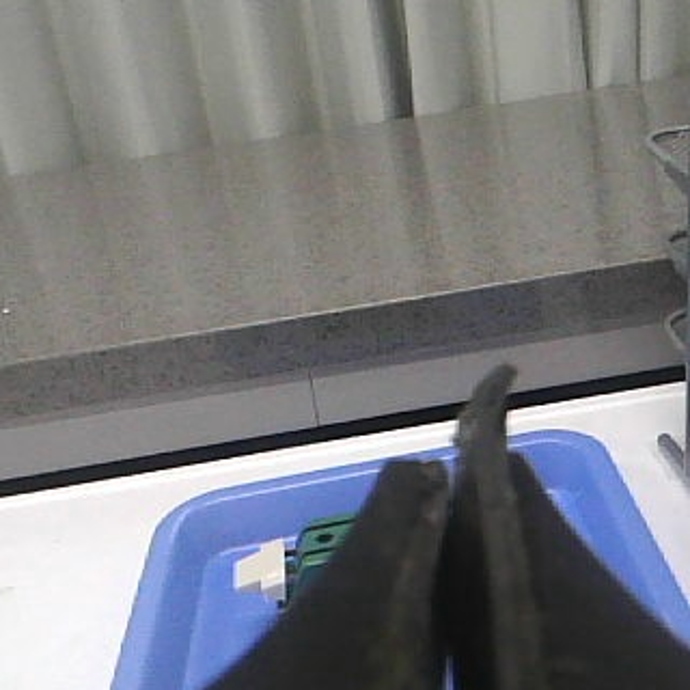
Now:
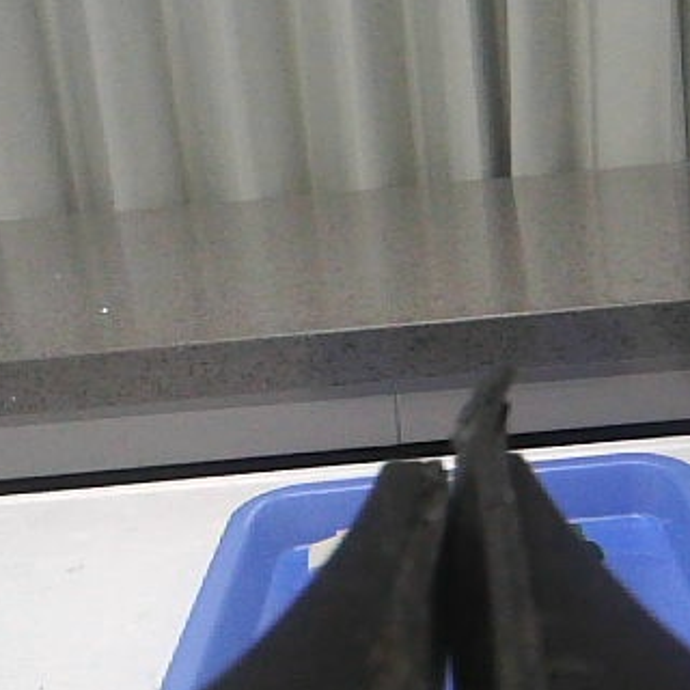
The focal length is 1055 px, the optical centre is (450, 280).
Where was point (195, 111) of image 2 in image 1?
[82, 67]
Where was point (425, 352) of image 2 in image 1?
[337, 338]
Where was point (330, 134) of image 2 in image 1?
[227, 84]
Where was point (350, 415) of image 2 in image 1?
[267, 403]
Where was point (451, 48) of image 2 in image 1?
out of view
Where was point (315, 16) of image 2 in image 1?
out of view
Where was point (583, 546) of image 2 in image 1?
on the gripper
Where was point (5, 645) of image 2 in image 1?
out of view
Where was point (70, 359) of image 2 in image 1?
out of view
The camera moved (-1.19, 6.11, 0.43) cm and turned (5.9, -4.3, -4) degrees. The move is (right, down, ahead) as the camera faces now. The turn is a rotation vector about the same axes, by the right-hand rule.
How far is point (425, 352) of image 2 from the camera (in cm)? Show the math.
Match in image 1: (337, 338)
Lens distortion: small
Corrected for the turn = (337, 338) rotated by (-5.9, 4.3, 4) degrees = (408, 442)
Disparity in y = 442 - 352 = 90 px
Pixels from centre = 442 - 280 = 162 px
Depth = (focal length * move down - pixels from centre * move ahead) / disparity = (1055 * 6.11 - 162 * 0.43) / 90 = (6446.05 - 69.66) / 90 = 6376.39 / 90 = 70.8 cm
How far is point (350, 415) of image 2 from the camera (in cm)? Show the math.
Match in image 1: (267, 403)
Lens distortion: small
Corrected for the turn = (267, 403) rotated by (-5.9, 4.3, 4) degrees = (333, 502)
Disparity in y = 502 - 415 = 87 px
Pixels from centre = 502 - 280 = 222 px
Depth = (focal length * move down - pixels from centre * move ahead) / disparity = (1055 * 6.11 - 222 * 0.43) / 87 = (6446.05 - 95.46) / 87 = 6350.59 / 87 = 73.0 cm
